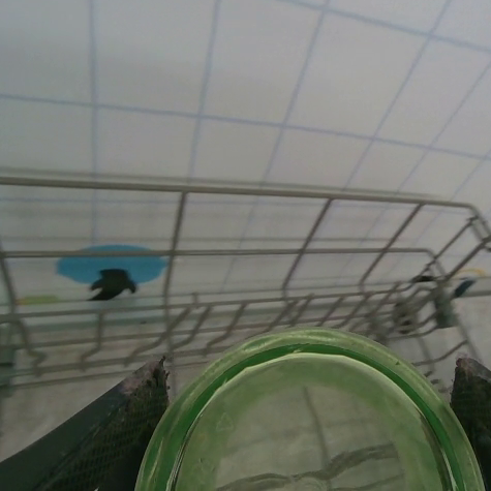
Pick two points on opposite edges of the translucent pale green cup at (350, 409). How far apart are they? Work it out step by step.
Physical size ≈ 6.2 cm
Edges: (167, 409), (451, 409)
Apparent size = 451 - 167 = 284 px
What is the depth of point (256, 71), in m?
0.258
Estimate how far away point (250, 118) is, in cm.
28.4
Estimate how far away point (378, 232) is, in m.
0.439
